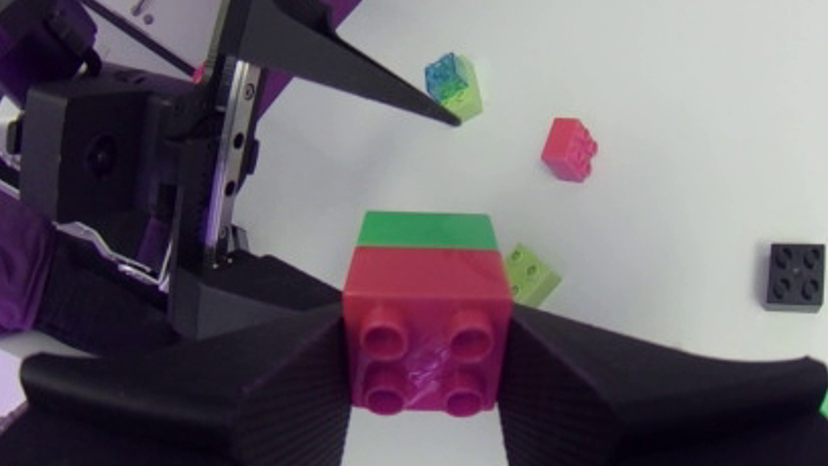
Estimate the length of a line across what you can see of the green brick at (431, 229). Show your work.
Real span ≈ 3.2 cm
Endpoints: (361, 228), (493, 231)
Span in the image = √((493 − 361)² + (231 − 228)²) = 132 px
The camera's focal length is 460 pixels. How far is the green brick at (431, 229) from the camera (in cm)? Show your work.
Depth = focal length × real span ÷ span in the image = 460 × 3.2 ÷ 132 = 11.2 cm
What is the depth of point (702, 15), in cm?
28.8
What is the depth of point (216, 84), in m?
0.155
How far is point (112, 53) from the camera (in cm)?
197.6
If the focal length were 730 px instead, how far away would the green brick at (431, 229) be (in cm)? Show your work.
Depth = focal length × real span ÷ span in the image = 730 × 3.2 ÷ 132 = 17.7 cm
